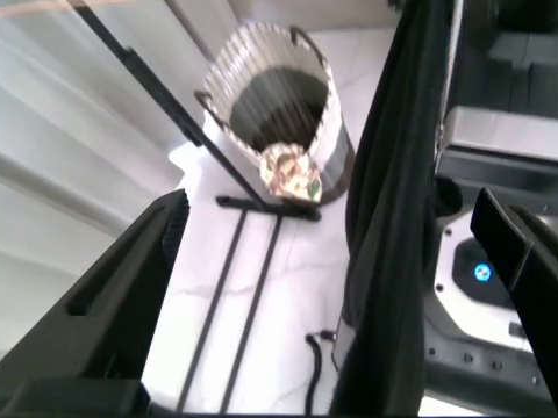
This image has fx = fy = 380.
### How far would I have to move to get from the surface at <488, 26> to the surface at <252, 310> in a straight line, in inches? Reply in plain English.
The distance separating the surface at <488, 26> and the surface at <252, 310> is roughly 40.3 in.

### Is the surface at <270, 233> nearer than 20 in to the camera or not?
No.

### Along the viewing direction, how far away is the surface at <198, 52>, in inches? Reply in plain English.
In this image, the depth of the surface at <198, 52> is roughly 52.5 in.

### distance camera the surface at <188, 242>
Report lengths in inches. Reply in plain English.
Looking through the camera, the surface at <188, 242> is about 55.9 in away.

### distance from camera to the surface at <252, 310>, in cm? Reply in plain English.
From the viewpoint of this photo, the surface at <252, 310> is 123.7 cm away.

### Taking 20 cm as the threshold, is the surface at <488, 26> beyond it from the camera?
Yes.

